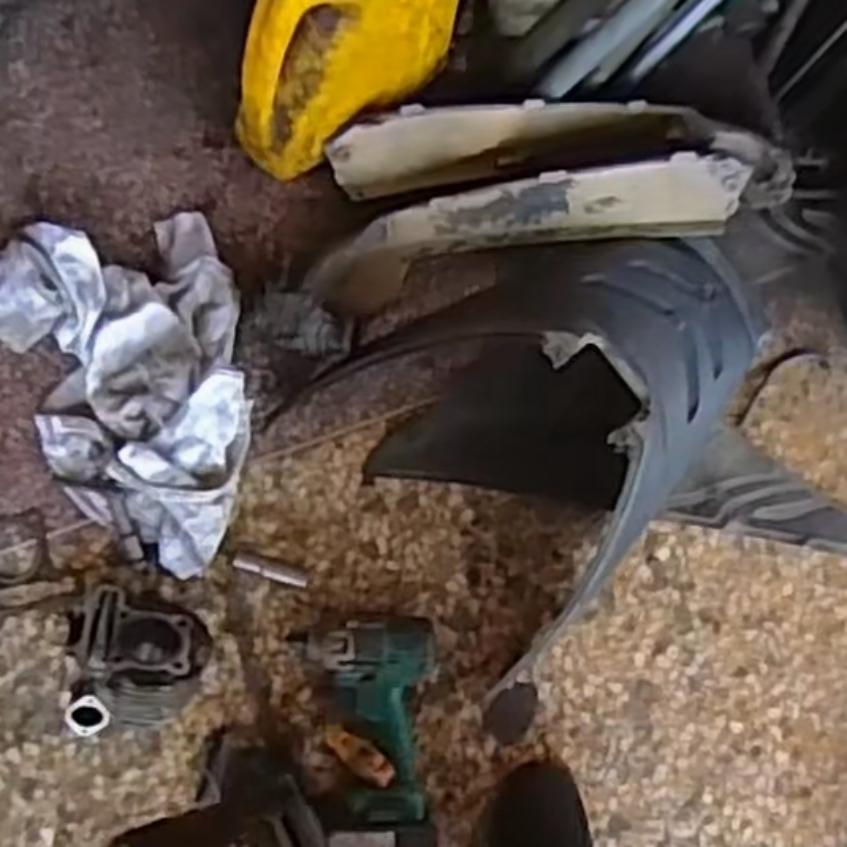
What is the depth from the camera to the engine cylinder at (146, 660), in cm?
103.3
